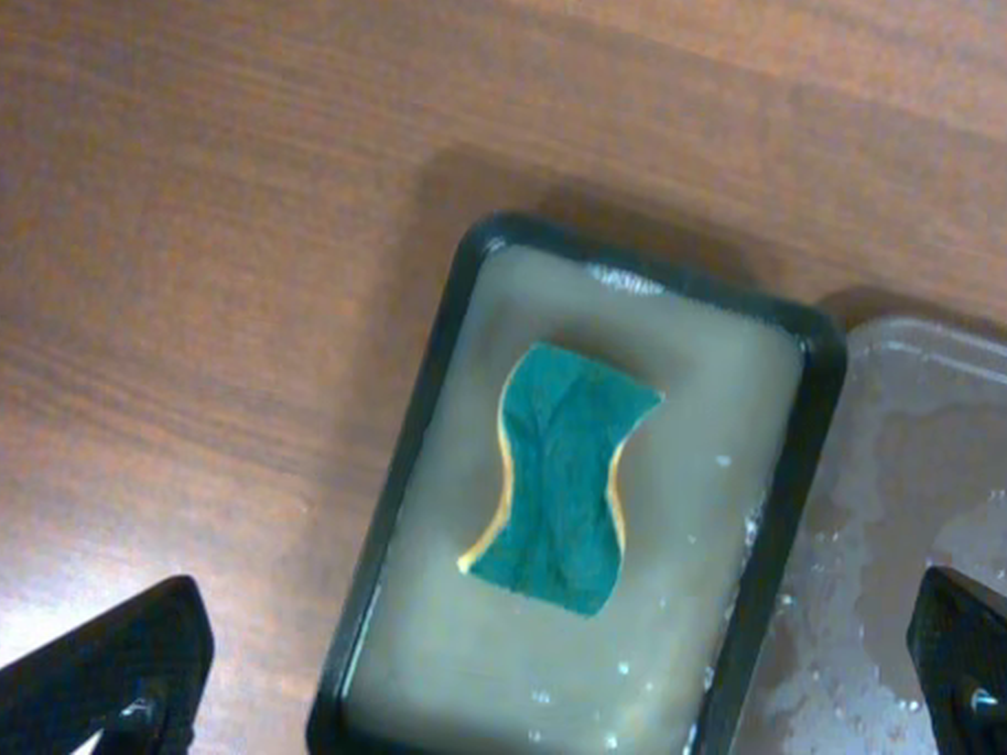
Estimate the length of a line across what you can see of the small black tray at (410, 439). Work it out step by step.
Real size ≈ 20.1 cm
Edge pixels: (389, 475), (777, 598)
Size in pixels = √((777 − 389)² + (598 − 475)²) = 407 px
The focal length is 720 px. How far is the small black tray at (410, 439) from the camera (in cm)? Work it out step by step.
Depth = focal length × real size ÷ size in pixels = 720 × 20.1 ÷ 407 = 35.6 cm
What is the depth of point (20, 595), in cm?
35.2
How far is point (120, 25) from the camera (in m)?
0.370
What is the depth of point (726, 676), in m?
0.351
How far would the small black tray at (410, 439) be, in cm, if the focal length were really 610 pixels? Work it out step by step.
Depth = focal length × real size ÷ size in pixels = 610 × 20.1 ÷ 407 = 30.1 cm
